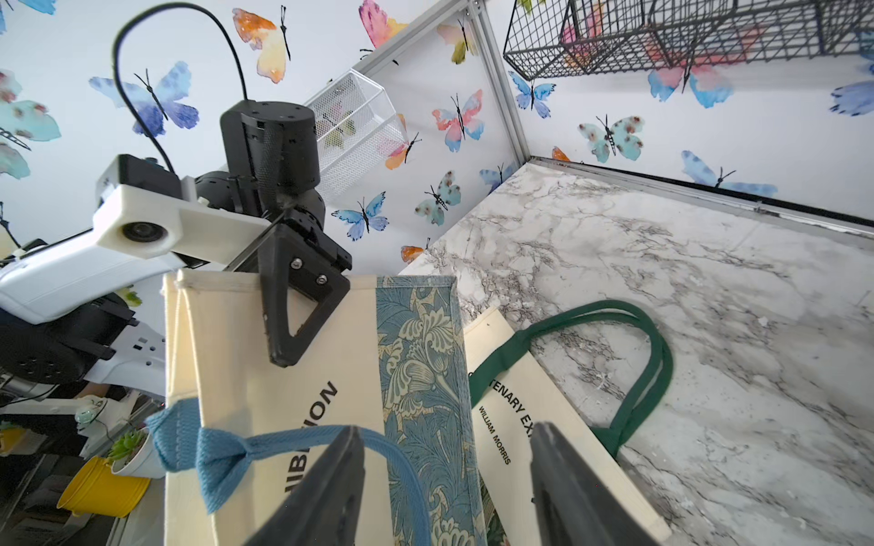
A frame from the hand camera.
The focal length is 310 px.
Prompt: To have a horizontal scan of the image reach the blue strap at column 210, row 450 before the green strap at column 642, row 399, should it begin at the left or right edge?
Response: Left

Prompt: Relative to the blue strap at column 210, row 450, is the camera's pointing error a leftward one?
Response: No

